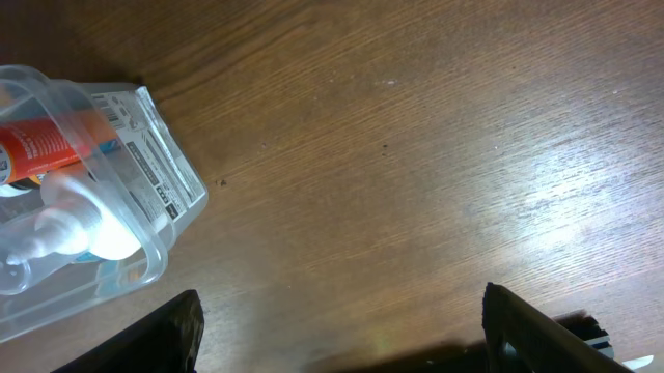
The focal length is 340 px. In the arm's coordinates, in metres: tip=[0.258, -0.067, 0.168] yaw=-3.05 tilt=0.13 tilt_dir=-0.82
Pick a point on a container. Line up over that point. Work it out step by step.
Container: at (132, 184)
Where the gripper would land: (347, 156)
Error right in the image ≈ -0.124 m
Error up in the image ≈ 0.000 m
Image right, in the arm's axes = (cos(yaw), sin(yaw)) = (cos(-3.05), sin(-3.05)) = (-0.996, -0.091)
Image up, in the arm's axes = (-sin(yaw), cos(yaw)) = (0.091, -0.996)
Move = error right × image right + error up × image up = -0.124 × (-0.996, -0.091) + 0.000 × (0.091, -0.996) = (0.124, 0.011) m
Goal = tip + move = (0.258, -0.067) + (0.124, 0.011) = (0.382, -0.056) m
Length of the move = √(0.124² + 0.011²) = 0.124 m
Lined up to begin with (within 0.02 m)? 0.124 ≥ 0.02, so no
